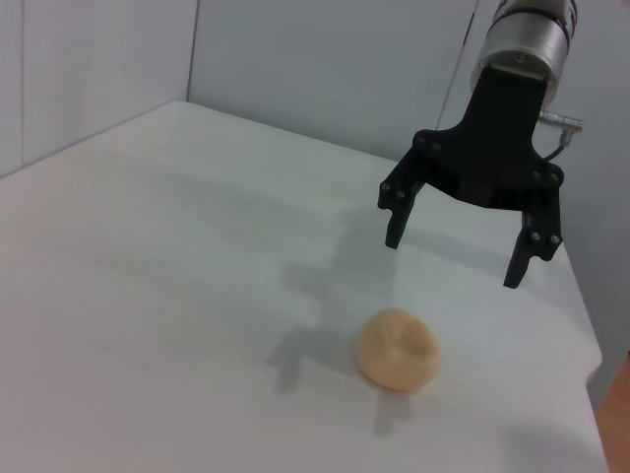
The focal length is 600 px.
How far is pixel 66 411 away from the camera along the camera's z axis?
354mm

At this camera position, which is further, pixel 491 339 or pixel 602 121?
pixel 602 121

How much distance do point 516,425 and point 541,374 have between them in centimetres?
7.9

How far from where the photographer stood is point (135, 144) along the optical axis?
735 millimetres

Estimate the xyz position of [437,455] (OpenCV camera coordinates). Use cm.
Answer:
(8.4, 14.0, 39.2)

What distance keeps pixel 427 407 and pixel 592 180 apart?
56.6 cm

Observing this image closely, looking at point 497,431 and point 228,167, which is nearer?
point 497,431

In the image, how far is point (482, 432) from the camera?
422 mm

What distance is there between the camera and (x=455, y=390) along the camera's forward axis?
0.454 metres

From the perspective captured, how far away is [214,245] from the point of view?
0.561m

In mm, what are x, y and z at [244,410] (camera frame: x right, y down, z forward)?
(-41, 110, 387)

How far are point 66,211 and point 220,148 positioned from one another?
0.274m

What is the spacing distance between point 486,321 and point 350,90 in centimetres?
46.0

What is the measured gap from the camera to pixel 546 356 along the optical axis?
0.526m

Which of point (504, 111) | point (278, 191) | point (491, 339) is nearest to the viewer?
point (504, 111)

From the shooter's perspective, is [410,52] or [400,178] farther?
[410,52]

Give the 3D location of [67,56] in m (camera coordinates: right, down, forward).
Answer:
(-0.245, -0.186, 0.615)

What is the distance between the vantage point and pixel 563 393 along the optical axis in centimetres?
48.4

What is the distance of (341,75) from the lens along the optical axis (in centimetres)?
88.3

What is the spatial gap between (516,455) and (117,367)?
272 mm

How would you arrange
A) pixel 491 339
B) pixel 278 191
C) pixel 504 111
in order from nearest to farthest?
pixel 504 111 → pixel 491 339 → pixel 278 191

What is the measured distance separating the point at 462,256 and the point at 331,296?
203mm

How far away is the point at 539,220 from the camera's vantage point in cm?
37.3
